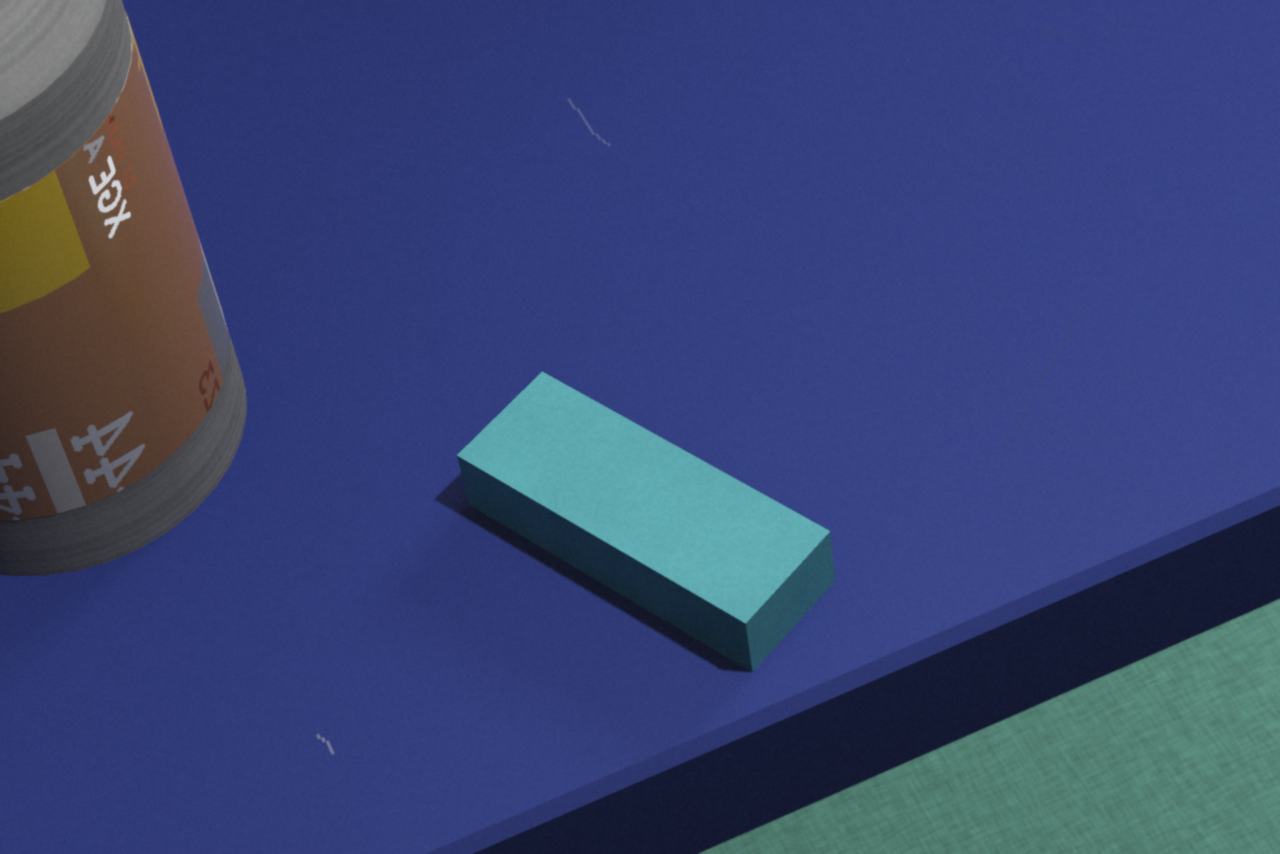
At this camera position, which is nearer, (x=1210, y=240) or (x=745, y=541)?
(x=745, y=541)

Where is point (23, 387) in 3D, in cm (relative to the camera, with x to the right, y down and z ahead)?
(-9.4, -0.6, 45.8)

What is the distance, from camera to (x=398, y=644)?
47.5cm

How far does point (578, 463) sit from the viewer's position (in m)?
0.48

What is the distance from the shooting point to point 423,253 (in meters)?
0.53

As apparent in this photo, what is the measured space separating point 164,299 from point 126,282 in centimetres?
1.2

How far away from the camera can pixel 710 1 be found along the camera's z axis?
1.852ft

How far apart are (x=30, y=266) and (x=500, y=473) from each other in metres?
0.08

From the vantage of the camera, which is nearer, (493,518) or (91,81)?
(91,81)

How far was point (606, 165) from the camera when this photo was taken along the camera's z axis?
53.9 cm

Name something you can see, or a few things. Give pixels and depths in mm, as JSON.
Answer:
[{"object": "block", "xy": [648, 520], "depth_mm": 469}]

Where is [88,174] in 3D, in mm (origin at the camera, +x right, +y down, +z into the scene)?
(-81, -37, 440)

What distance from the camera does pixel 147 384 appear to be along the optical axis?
47.3 centimetres

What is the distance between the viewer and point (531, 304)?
0.52m

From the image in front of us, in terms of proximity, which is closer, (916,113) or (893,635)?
(893,635)

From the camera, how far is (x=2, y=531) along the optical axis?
48.4 cm

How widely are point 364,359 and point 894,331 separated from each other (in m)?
0.09

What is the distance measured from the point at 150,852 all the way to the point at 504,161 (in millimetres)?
151
